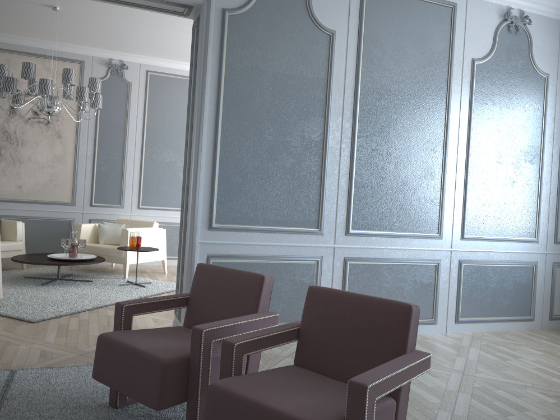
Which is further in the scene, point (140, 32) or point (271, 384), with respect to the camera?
point (140, 32)

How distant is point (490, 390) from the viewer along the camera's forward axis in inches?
107

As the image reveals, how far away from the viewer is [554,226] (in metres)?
4.30

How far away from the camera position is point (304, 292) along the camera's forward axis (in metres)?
3.48

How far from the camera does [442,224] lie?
12.7 ft

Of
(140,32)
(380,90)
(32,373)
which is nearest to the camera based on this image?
(32,373)

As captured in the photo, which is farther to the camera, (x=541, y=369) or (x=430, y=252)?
(x=430, y=252)

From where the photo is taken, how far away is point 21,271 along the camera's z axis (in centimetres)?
549

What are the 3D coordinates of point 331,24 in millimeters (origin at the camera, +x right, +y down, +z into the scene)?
(359, -1306, 3477)

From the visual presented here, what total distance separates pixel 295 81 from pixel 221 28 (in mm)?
602

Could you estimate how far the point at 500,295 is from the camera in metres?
4.11

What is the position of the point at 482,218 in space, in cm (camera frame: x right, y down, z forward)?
(163, 7, 402)

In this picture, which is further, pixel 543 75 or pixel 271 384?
pixel 543 75

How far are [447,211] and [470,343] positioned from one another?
39.4 inches

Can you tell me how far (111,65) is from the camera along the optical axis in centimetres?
637

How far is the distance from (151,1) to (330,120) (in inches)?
55.6

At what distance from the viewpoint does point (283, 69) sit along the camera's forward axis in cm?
337

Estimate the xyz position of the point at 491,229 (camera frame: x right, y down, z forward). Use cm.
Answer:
(172, 16, 405)

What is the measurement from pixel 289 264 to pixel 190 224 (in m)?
0.74

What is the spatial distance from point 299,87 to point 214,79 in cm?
60

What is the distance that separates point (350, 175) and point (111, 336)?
210 centimetres

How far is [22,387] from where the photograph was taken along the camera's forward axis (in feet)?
7.66

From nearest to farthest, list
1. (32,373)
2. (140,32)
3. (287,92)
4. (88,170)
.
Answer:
(32,373)
(287,92)
(140,32)
(88,170)
